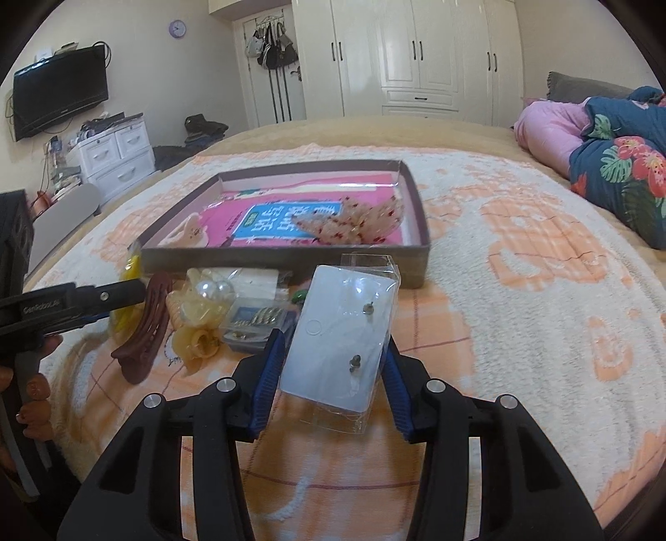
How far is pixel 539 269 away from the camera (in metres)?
0.179

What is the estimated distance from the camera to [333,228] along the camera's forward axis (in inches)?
8.23

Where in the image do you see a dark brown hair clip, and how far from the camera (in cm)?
(145,325), 17.0 cm

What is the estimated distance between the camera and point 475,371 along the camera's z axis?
0.401 feet

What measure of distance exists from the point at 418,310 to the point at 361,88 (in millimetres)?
2694

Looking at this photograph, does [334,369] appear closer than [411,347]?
Yes

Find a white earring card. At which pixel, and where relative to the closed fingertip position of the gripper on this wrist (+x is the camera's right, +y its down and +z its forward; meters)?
(341, 333), offset (0.004, -0.010, -0.020)

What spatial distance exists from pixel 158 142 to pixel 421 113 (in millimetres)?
2503

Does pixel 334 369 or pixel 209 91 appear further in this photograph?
pixel 209 91

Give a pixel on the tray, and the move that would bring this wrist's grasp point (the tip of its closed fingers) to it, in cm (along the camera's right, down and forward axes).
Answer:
(291, 258), offset (-3.0, -4.7, 5.8)

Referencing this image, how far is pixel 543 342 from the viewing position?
0.122 m

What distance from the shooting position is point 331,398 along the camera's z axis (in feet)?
0.321

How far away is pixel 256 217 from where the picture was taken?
302mm

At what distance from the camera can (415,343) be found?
147 mm

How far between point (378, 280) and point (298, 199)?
24.3 cm

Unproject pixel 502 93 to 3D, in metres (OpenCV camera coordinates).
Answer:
(1.766, -1.849, 1.678)

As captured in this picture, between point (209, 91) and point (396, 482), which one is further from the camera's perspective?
point (209, 91)

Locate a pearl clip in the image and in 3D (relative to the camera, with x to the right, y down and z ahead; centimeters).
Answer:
(212,291), at (-7.3, 1.1, 14.6)

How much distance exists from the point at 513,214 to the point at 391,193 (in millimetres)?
171

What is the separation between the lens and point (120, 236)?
1.113 ft

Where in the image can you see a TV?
(58, 96)

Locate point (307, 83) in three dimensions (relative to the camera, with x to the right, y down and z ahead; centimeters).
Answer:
(-24.0, -197.3, 211.3)
